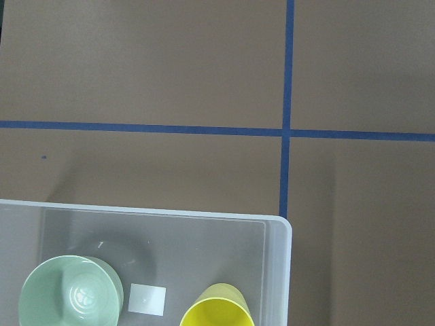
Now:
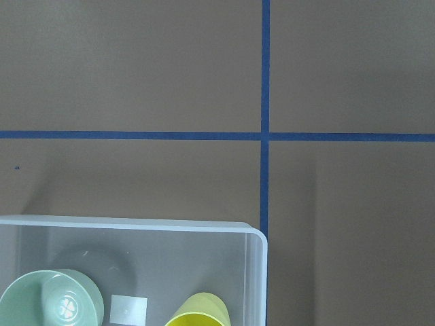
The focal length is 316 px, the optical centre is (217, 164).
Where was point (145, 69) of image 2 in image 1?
[171, 66]
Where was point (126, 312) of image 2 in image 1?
[144, 301]
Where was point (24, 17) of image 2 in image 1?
[57, 14]
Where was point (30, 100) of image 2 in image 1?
[60, 93]
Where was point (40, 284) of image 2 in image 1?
[61, 270]
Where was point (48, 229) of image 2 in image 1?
[72, 213]
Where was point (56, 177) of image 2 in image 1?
[82, 167]
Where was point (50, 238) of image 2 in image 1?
[73, 224]
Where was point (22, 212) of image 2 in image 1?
[46, 200]
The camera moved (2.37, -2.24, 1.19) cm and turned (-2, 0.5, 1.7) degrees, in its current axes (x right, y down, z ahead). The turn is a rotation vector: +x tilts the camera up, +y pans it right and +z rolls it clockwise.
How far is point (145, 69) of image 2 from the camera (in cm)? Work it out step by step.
In image 1: (171, 66)
Lens distortion: small
With the camera's turn undone = (171, 66) rotated by (2, -0.5, -1.7) degrees = (165, 55)
Shift in x = 165 − 145 = 20 px
Pixels from centre = 165 − 217 = -52 px
Depth = (focal length × move right − pixels from centre × move ahead) / shift = (316 × 2.37 − (-52) × 1.19) / 20 = (748.92 − (-61.88)) / 20 = 810.8 / 20 = 40.5 cm
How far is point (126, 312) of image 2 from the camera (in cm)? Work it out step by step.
In image 1: (144, 301)
Lens distortion: small
With the camera's turn undone = (144, 301) rotated by (2, -0.5, -1.7) degrees = (146, 290)
Shift in y = 290 − 312 = -22 px
Pixels from centre = 290 − 164 = 126 px
Depth = (focal length × move down − pixels from centre × move ahead) / shift = (316 × (-2.24) − 126 × 1.19) / (-22) = (-707.84 − 149.94) / (-22) = -857.78 / (-22) = 39.0 cm
